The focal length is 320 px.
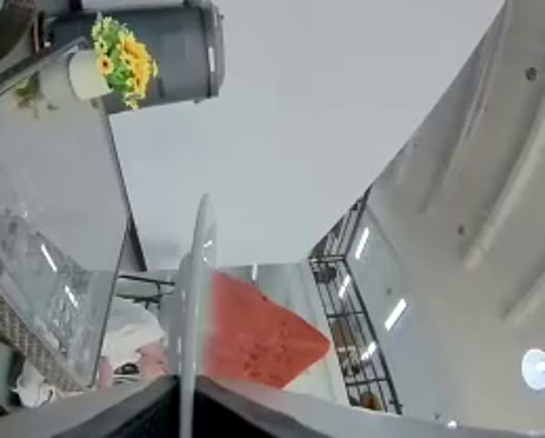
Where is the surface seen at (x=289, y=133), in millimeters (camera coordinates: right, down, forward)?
(160, -738, 2776)

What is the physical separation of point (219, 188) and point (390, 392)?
4161 millimetres

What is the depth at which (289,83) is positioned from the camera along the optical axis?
8.090 feet

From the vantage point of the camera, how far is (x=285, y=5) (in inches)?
81.15

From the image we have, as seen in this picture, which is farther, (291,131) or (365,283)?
(365,283)

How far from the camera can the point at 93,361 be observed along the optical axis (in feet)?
1.989

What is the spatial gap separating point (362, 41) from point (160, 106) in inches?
65.75

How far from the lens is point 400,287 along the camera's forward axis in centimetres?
684.4

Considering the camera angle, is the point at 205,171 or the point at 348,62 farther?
the point at 205,171

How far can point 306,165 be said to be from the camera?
3027mm

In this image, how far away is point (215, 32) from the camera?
59.43 inches

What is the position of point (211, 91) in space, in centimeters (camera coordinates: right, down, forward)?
(-31.5, -71.5, 168.3)

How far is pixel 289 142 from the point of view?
111.23 inches

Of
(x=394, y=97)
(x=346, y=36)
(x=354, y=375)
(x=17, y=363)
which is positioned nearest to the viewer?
(x=17, y=363)

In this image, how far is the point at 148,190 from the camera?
287.2cm

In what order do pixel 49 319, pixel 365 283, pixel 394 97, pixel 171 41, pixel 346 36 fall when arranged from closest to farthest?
pixel 49 319 < pixel 171 41 < pixel 346 36 < pixel 394 97 < pixel 365 283

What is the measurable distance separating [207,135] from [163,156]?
0.444 metres

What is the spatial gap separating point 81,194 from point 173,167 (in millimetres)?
2247

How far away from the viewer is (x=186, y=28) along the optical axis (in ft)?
4.729

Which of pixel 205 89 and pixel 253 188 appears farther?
pixel 253 188

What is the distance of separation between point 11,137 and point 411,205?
831.0 centimetres

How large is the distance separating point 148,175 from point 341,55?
194.8 cm

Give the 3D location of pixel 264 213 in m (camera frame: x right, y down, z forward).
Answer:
(-0.083, -0.055, 3.337)
